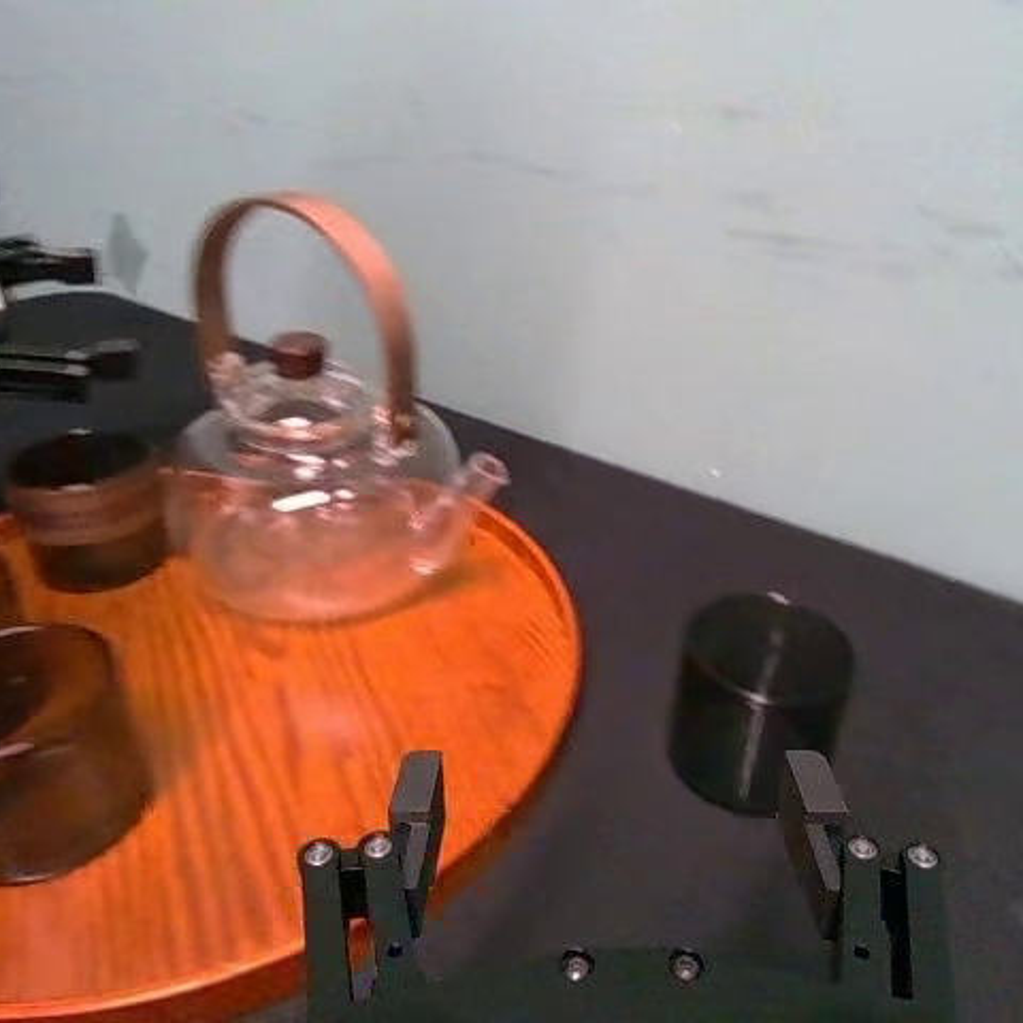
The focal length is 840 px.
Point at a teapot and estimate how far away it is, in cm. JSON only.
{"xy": [320, 495], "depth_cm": 37.1}
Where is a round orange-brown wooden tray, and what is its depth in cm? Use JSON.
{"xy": [278, 729], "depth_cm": 34.1}
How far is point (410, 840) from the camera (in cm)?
15.5
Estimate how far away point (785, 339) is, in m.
0.486
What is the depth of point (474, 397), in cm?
63.8
